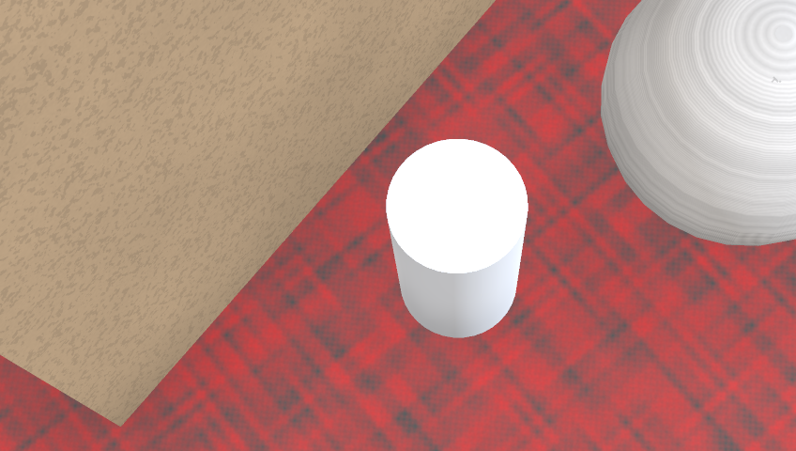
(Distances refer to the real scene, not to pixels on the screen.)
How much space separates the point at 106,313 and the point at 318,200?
8.7cm

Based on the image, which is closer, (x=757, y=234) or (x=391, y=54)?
(x=757, y=234)

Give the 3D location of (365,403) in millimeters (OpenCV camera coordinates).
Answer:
(-8, 46, 337)

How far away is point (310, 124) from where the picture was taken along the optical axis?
1.016 ft

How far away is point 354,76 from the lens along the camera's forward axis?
1.029 ft

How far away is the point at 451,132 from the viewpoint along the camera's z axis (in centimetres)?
35.8

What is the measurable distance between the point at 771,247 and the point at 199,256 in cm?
15.1

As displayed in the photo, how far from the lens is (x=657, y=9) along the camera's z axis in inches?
11.89

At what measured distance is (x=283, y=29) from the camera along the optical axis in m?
0.262

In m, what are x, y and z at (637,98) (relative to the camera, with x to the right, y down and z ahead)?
(0.055, -0.029, 0.299)

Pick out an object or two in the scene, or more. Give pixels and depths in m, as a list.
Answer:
- cylinder (457,235): 0.282 m

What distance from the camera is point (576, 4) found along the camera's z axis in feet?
1.207

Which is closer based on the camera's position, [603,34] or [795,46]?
[795,46]

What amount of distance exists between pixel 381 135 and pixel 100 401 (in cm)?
10.6

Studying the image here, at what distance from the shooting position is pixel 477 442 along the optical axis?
13.08 inches

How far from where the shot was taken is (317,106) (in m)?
0.306

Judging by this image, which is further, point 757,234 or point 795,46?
point 757,234

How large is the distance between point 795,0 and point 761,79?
0.021 metres
